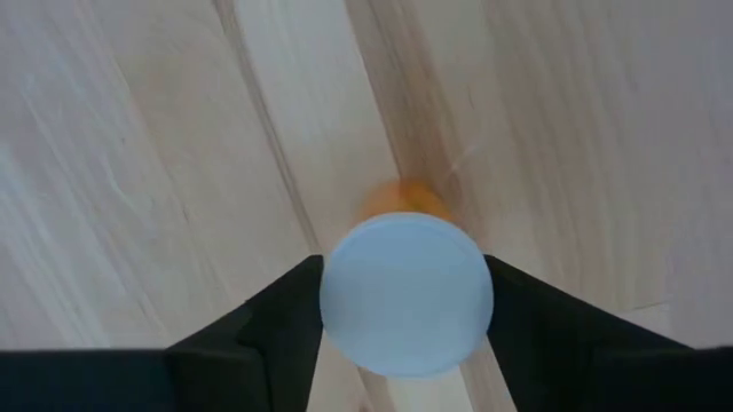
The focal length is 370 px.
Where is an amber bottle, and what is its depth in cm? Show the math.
Position in the image: (406, 291)
Opposite edges: (340, 240), (484, 336)
Apparent span = sqrt((484 - 340)**2 + (336 - 240)**2) = 173 px
Physical span ~ 4.3 cm
Depth = focal length * physical span / apparent span = 370 * 4.3 / 173 = 9.2 cm
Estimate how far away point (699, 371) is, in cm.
4.2
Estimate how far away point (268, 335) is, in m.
0.063
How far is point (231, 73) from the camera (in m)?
0.145
